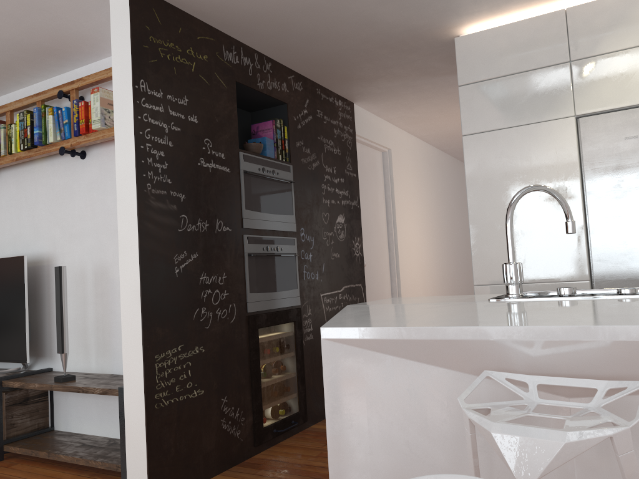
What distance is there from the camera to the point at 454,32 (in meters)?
3.50

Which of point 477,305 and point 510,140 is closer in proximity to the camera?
point 477,305

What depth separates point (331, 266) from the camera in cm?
423

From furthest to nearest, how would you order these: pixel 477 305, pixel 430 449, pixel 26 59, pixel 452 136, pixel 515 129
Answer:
pixel 452 136 → pixel 26 59 → pixel 515 129 → pixel 477 305 → pixel 430 449

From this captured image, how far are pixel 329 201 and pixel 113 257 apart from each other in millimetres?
1633

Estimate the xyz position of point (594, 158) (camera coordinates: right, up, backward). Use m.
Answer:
(1.50, 0.45, -3.03)

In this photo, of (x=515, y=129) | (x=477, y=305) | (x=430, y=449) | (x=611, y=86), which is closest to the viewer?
(x=430, y=449)

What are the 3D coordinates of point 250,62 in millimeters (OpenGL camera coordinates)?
(-439, 1130, -3522)

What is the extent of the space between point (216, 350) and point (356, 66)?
2.24 metres

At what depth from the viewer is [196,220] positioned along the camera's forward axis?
9.71ft

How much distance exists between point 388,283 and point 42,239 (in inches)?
121

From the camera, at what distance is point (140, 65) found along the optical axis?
271 cm

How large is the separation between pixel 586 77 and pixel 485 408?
2458mm

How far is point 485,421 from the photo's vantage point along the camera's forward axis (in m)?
1.16

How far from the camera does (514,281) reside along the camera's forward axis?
1.89 metres

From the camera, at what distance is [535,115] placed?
3178 millimetres

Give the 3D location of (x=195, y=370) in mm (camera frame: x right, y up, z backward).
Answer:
(-641, -676, -2862)

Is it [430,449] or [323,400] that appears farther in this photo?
[323,400]

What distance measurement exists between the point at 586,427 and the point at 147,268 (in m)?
2.08

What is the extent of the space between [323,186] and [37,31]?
2104 millimetres

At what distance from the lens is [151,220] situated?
2.69m

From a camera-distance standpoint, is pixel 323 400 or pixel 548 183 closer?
pixel 548 183

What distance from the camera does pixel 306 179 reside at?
4.00 metres
